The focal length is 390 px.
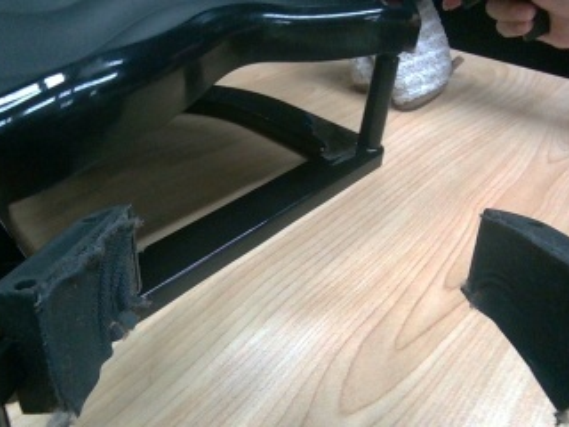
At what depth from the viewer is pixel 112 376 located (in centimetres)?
14.8

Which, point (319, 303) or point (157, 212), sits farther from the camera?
point (157, 212)

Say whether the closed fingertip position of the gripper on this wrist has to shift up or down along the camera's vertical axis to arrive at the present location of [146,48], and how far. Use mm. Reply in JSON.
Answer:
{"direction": "up", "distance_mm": 56}

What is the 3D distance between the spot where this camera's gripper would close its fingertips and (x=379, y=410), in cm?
8.1

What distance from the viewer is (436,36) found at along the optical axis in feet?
1.208

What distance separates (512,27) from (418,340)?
11.58 inches

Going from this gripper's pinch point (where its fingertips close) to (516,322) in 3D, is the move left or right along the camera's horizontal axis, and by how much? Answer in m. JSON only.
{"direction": "right", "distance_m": 0.044}

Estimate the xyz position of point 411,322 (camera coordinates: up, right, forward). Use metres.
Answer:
(-0.050, 0.058, 0.178)

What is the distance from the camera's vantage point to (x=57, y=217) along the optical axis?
0.708ft

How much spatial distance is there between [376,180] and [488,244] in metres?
0.181

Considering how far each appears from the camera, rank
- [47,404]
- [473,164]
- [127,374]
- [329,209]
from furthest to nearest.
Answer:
[473,164] → [329,209] → [127,374] → [47,404]

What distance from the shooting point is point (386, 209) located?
0.245 meters

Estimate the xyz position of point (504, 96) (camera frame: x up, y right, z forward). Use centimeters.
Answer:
(12.4, 23.3, 41.7)

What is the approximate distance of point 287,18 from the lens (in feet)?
0.507

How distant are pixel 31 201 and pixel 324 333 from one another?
190 millimetres

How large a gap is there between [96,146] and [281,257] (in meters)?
0.120

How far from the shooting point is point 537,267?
0.253 feet

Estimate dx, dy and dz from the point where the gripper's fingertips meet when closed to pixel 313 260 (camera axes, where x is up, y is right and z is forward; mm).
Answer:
(-19, 10, 93)

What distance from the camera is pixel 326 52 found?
175 mm

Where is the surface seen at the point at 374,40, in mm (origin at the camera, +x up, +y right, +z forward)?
(84, 43, 188)

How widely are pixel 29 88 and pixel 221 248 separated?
0.117 meters

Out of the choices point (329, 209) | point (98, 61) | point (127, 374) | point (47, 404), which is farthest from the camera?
point (329, 209)

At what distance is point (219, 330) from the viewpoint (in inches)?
6.61

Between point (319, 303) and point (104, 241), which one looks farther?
point (319, 303)

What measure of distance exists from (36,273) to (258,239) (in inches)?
5.88

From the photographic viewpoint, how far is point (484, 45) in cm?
57.0

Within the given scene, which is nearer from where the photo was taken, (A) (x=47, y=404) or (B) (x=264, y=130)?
(A) (x=47, y=404)
